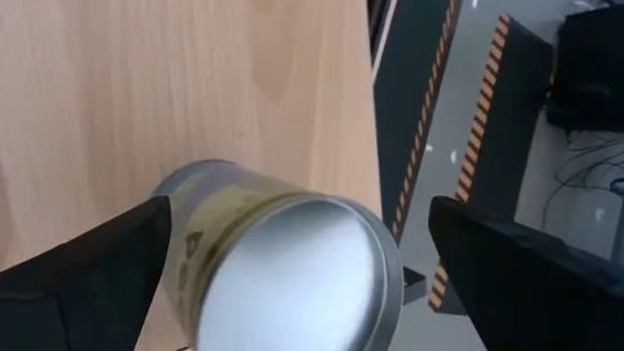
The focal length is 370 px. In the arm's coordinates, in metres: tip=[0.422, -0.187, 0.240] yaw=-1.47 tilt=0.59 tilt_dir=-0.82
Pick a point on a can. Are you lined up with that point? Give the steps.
Can: at (285, 253)
Spot straight below the gripper: (287, 204)
Offset right in the image ≈ 0.000 m
Offset up in the image ≈ -0.016 m
Image right, in the arm's axes = (cos(yaw), sin(yaw)) = (cos(-1.47), sin(-1.47)) = (0.101, -0.995)
Image up, in the arm's axes = (-sin(yaw), cos(yaw)) = (0.995, 0.101)
Move = offset right × image right + offset up × image up = 0.000 × (0.101, -0.995) + (-0.016) × (0.995, 0.101) = (-0.016, -0.002) m
Target = tip + move = (0.422, -0.187) + (-0.016, -0.002) = (0.406, -0.189) m
Distance to move = √((-0.016)² + (-0.002)²) = 0.016 m
Lined up (within 0.02 m)? 0.016 < 0.02, so yes
